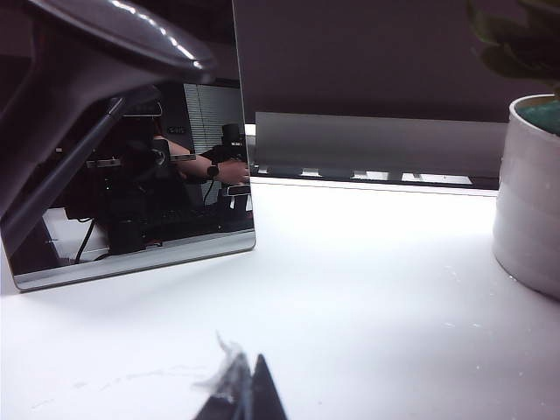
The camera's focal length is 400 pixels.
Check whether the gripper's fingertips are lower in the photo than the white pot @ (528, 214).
yes
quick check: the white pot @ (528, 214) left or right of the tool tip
right
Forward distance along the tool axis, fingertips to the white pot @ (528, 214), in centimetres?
20.8
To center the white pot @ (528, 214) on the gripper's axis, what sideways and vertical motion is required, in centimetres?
right 19.5 and down 7.4
